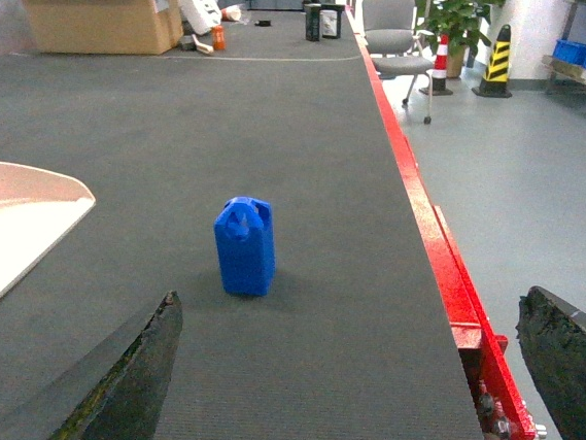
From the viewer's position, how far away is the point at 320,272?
0.434m

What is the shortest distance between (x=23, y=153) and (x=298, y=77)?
0.706 m

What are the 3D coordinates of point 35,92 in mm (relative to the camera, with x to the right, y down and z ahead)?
(-660, -329, 1082)

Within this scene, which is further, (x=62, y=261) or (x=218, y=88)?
(x=218, y=88)

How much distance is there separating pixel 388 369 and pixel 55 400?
0.983 feet

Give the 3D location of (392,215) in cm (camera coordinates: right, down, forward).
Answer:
(13.0, -0.5, 53.3)

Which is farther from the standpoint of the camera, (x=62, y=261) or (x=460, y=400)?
(x=62, y=261)

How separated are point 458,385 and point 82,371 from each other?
0.308 m

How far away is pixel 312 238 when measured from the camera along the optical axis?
490 millimetres

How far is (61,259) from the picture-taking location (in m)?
0.469

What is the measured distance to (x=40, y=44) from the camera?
1519mm

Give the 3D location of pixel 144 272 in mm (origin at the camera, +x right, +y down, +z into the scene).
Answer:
(-157, 56, 444)

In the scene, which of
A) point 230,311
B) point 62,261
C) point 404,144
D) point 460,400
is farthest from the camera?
point 404,144

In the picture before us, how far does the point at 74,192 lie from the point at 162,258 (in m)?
0.197

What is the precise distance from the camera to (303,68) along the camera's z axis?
126.8cm

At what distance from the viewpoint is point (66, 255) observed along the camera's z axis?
0.477 metres

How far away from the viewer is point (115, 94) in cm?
105.4

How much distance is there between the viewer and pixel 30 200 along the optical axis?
1.865 ft

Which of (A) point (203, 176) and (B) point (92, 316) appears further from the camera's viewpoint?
(A) point (203, 176)

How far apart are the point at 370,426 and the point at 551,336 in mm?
237

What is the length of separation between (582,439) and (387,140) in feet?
2.389

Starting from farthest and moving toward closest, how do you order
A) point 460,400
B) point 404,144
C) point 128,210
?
point 404,144
point 128,210
point 460,400

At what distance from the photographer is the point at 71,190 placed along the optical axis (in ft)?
1.858
